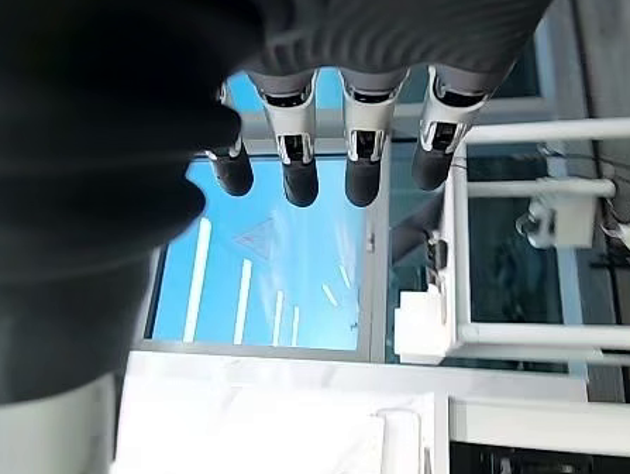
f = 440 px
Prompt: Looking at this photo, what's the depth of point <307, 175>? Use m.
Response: Point <307, 175> sits about 0.174 meters away.

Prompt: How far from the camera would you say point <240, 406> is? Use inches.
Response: The camera is 69.8 inches from point <240, 406>.

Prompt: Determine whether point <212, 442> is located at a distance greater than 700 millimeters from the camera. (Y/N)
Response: Y

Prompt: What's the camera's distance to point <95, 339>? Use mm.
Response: Around 60 millimeters.

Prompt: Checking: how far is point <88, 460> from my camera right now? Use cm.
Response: It's roughly 6.4 centimeters from the lens.

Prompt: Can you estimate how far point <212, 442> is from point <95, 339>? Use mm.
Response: I get 1903 millimeters.

